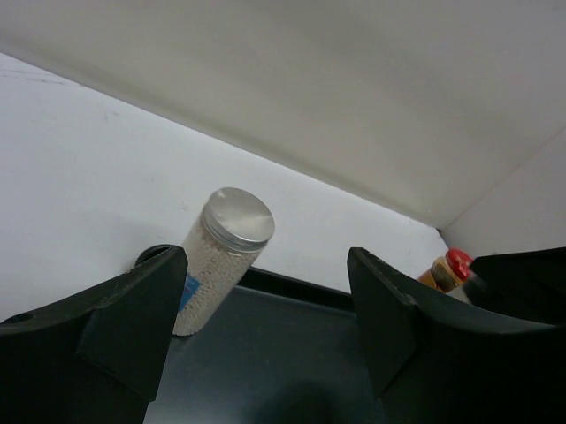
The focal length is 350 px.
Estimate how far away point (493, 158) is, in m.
0.79
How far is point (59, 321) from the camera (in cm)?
6.9
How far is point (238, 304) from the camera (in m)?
0.40
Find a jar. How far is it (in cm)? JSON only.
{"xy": [233, 229], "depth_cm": 25.2}
